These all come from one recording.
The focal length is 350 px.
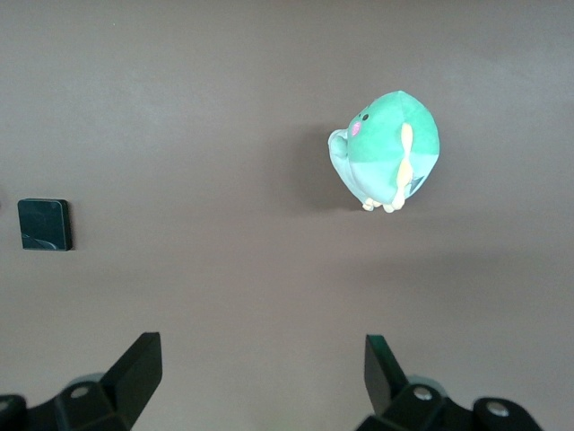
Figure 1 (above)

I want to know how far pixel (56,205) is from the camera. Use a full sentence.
The picture puts pixel (56,205) at a depth of 55 centimetres.

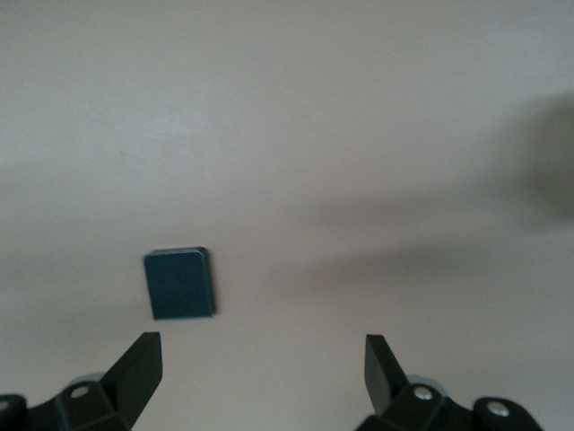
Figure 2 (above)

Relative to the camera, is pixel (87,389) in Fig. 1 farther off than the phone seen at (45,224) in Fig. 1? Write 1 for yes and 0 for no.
0

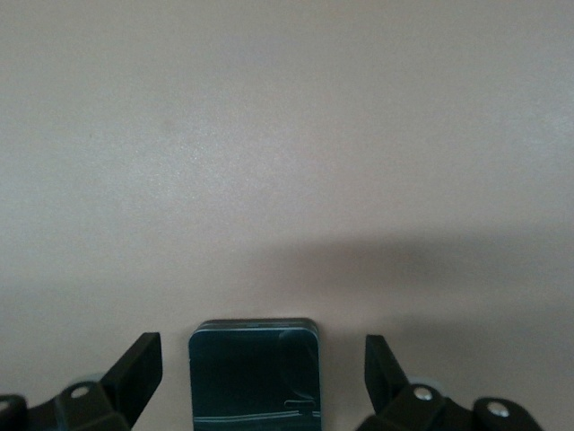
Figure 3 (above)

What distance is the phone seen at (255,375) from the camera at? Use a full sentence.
From where the picture was taken, the phone seen at (255,375) is about 19 centimetres away.

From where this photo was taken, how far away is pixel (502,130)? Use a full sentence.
From the lens, pixel (502,130) is about 19 centimetres away.

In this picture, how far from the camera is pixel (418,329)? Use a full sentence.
The distance from the camera to pixel (418,329) is 20 centimetres.

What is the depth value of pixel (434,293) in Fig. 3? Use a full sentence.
From where the picture was taken, pixel (434,293) in Fig. 3 is about 19 centimetres away.

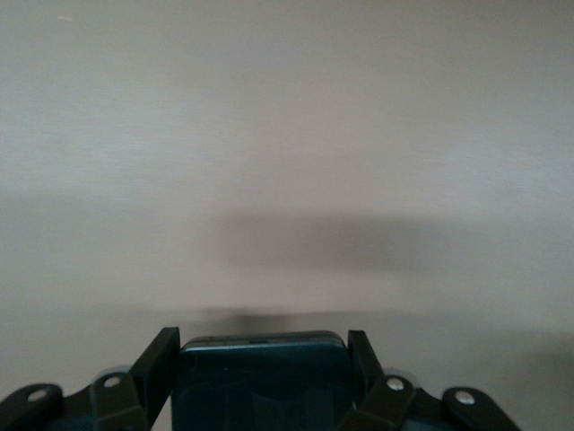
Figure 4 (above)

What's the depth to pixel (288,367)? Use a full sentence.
Pixel (288,367) appears at a camera distance of 13 centimetres.

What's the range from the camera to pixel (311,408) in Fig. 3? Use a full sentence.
The range from the camera to pixel (311,408) in Fig. 3 is 19 centimetres.

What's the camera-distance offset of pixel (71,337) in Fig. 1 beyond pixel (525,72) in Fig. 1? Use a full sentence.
With pixel (525,72) in Fig. 1 set to zero depth, pixel (71,337) in Fig. 1 sits at 9 centimetres.

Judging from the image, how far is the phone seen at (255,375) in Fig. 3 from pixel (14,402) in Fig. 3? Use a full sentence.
The phone seen at (255,375) in Fig. 3 and pixel (14,402) in Fig. 3 are 11 centimetres apart.

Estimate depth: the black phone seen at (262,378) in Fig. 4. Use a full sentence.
The camera is separated from the black phone seen at (262,378) in Fig. 4 by 13 centimetres.

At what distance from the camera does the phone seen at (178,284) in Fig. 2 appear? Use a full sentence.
The range from the camera to the phone seen at (178,284) in Fig. 2 is 40 centimetres.

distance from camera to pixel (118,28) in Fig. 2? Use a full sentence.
From the lens, pixel (118,28) in Fig. 2 is about 37 centimetres away.

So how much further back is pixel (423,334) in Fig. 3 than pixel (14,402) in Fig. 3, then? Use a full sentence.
The difference in camera distance, pixel (423,334) in Fig. 3 minus pixel (14,402) in Fig. 3, is 9 centimetres.

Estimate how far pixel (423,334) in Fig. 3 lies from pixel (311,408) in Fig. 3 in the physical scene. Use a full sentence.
Pixel (311,408) in Fig. 3 and pixel (423,334) in Fig. 3 are 7 centimetres apart.

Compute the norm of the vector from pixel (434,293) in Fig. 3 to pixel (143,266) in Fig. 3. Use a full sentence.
Measured point to point, pixel (434,293) in Fig. 3 and pixel (143,266) in Fig. 3 are 17 centimetres apart.

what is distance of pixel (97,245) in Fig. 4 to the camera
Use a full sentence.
Pixel (97,245) in Fig. 4 has a depth from the camera of 19 centimetres.

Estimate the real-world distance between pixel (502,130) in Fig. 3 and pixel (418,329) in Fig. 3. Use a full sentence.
A string stretched from pixel (502,130) in Fig. 3 to pixel (418,329) in Fig. 3 would measure 12 centimetres.

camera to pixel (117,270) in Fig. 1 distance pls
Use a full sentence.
The distance between the lens and pixel (117,270) in Fig. 1 is 59 centimetres.

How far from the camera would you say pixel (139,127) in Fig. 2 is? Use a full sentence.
The camera sees pixel (139,127) in Fig. 2 at a depth of 39 centimetres.

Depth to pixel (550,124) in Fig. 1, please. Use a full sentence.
The distance between the camera and pixel (550,124) in Fig. 1 comes out to 54 centimetres.

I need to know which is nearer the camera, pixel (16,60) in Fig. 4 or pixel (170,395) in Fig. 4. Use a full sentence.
Measured from the camera, the closer of pixel (16,60) in Fig. 4 and pixel (170,395) in Fig. 4 is pixel (170,395) in Fig. 4.

